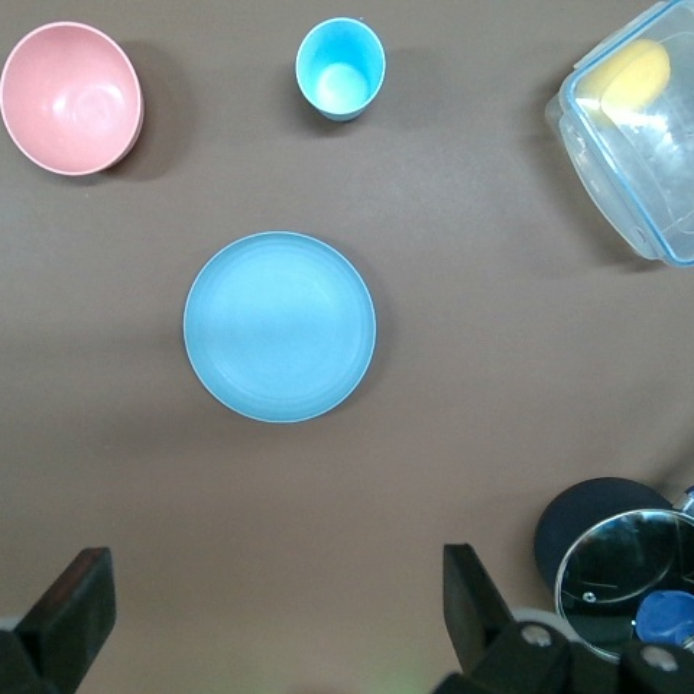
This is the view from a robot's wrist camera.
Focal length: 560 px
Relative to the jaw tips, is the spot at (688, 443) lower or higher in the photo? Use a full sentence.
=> The spot at (688, 443) is higher in the photo.
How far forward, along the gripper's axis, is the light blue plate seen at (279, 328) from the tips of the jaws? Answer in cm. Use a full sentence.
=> Measured along the approach axis, the fingertips are short of the light blue plate seen at (279, 328) by 44.0 cm.
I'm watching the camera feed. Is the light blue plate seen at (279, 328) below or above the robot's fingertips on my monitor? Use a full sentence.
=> In the camera image, the light blue plate seen at (279, 328) is above the robot's fingertips.
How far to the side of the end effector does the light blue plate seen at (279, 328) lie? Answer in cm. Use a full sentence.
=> To be in line with the light blue plate seen at (279, 328), the fingertips should slide 2.5 cm left.
